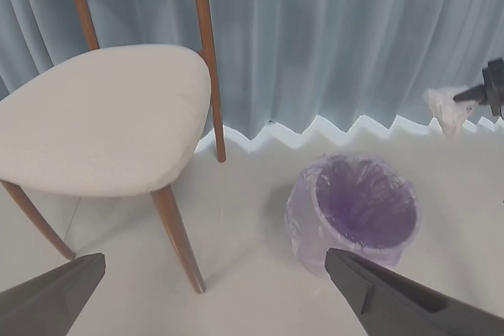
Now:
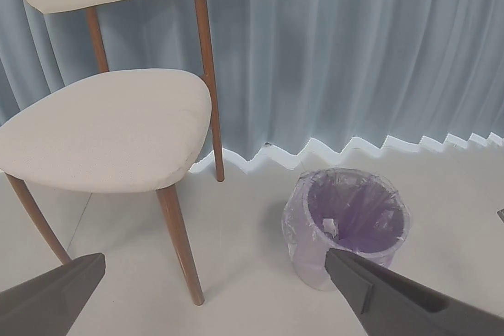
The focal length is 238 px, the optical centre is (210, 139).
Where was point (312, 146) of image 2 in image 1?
[318, 125]
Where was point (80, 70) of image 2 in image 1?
[68, 48]
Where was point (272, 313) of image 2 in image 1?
[275, 302]
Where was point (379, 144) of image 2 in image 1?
[388, 124]
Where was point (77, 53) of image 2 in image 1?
[65, 30]
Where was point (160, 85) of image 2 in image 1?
[154, 64]
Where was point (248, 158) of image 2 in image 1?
[251, 136]
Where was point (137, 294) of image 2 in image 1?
[138, 282]
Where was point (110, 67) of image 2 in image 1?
[101, 44]
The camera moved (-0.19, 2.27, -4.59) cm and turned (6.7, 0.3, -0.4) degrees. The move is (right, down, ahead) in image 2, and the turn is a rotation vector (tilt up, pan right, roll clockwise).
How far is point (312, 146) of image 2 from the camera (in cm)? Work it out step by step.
Match in image 1: (318, 125)
Lens distortion: too large to triangulate
Estimated depth ≈ 96.0 cm
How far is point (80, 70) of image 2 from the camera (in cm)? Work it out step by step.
Match in image 1: (68, 48)
Lens distortion: too large to triangulate
Estimated depth ≈ 67.9 cm
